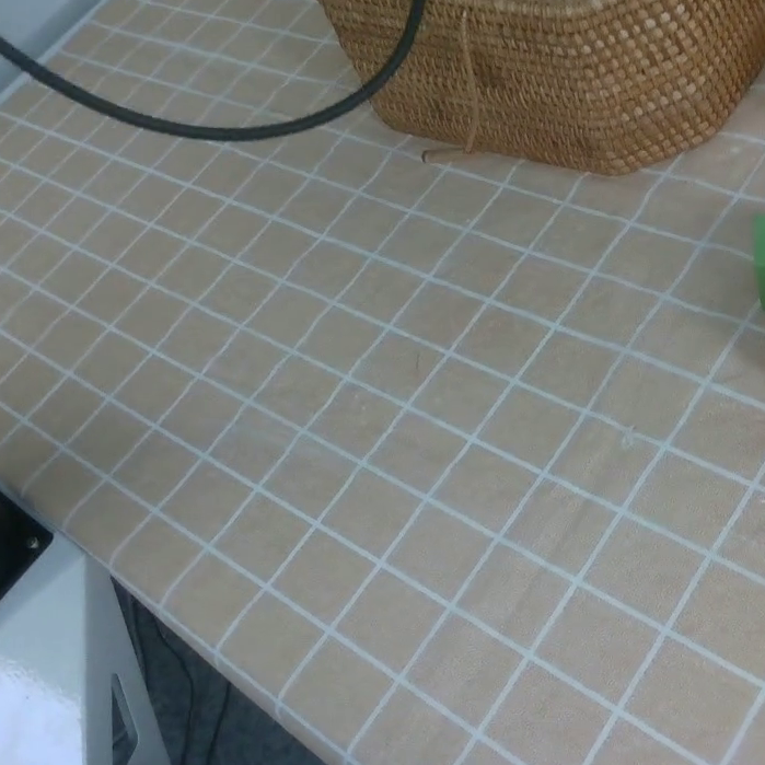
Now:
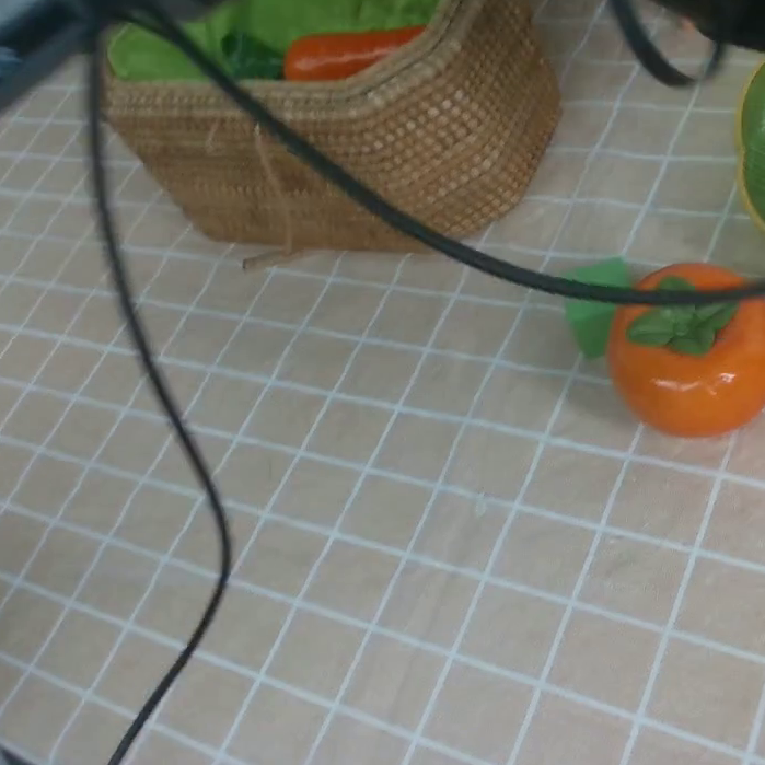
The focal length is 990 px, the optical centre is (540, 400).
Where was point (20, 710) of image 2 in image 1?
[140, 549]
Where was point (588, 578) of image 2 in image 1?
[731, 534]
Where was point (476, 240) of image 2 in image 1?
[662, 169]
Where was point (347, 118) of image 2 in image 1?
[561, 16]
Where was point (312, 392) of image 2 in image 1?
[469, 295]
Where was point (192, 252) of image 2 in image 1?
[367, 137]
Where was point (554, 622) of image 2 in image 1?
[689, 570]
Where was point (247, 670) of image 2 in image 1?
[369, 554]
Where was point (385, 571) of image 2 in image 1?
[520, 486]
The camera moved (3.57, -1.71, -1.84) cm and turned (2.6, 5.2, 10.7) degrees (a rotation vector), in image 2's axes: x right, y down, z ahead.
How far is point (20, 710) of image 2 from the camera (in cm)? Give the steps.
Match in image 1: (140, 549)
Lens distortion: small
With the camera's turn undone = (140, 549) rotated by (-2.6, -5.2, -10.7) degrees = (69, 686)
Parallax in x = 69 - 20 = 49 px
Pixels from centre = 69 - 540 = -471 px
Depth = (focal length * move right - pixels from centre * move ahead) / parallax = (990 * 3.57 - (-471) * (-1.84)) / 49 = (3534.3 - 866.64) / 49 = 2667.66 / 49 = 54.4 cm
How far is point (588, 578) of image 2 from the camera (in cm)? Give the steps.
Match in image 1: (731, 534)
Lens distortion: small
With the camera's turn undone = (731, 534) rotated by (-2.6, -5.2, -10.7) degrees = (666, 548)
Parallax in x = 666 - 588 = 78 px
Pixels from centre = 666 - 540 = 126 px
Depth = (focal length * move right - pixels from centre * move ahead) / parallax = (990 * 3.57 - 126 * (-1.84)) / 78 = (3534.3 - (-231.84)) / 78 = 3766.14 / 78 = 48.3 cm
